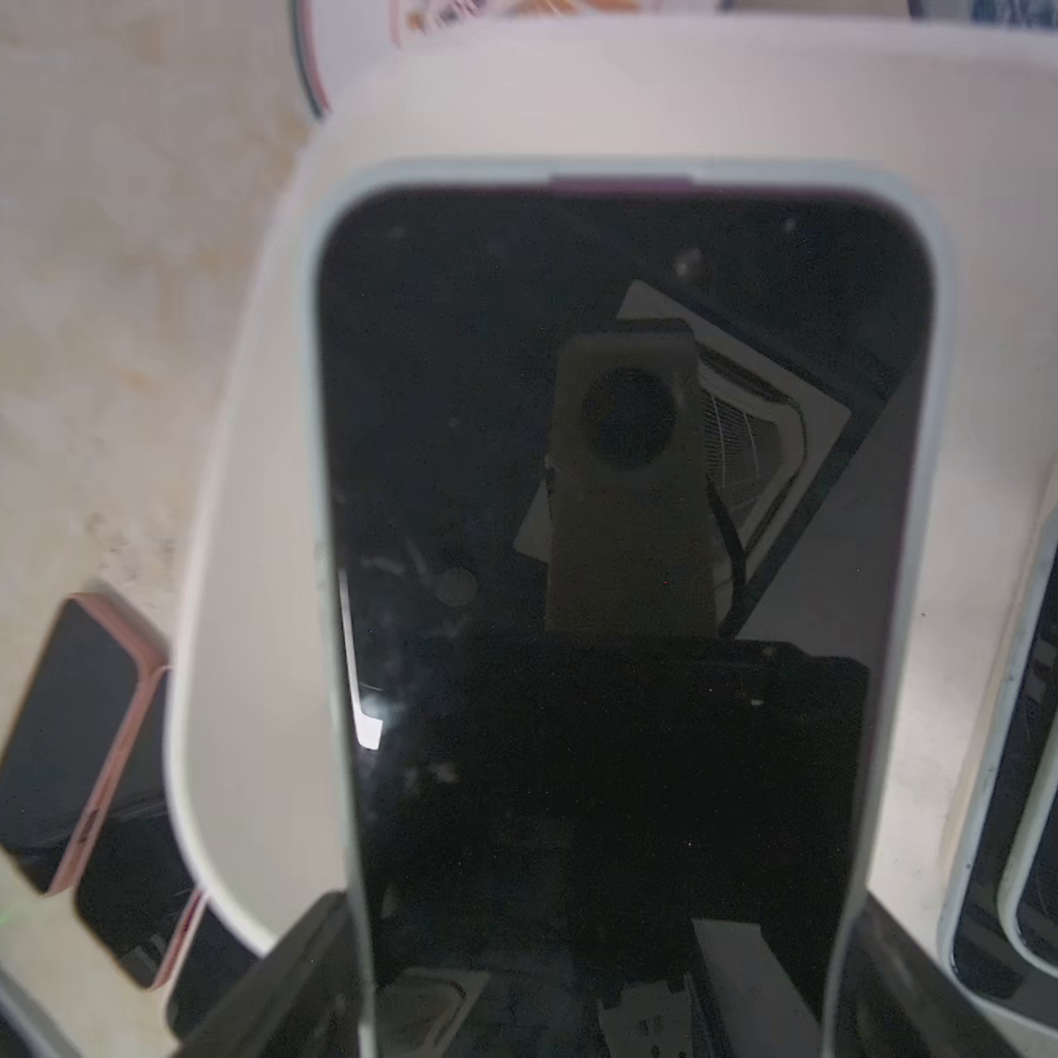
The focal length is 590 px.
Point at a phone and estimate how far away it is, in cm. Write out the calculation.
Pixel: (100, 663)
Edges: (19, 868), (122, 611)
Size in the image = sqrt((122 - 19)^2 + (868 - 611)^2) = 277 px
Real size ≈ 16.0 cm
Depth = focal length * real size / size in the image = 590 * 16.0 / 277 = 34.1 cm
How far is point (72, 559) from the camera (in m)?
0.33
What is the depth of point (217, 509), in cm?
19.2
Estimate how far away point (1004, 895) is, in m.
0.17
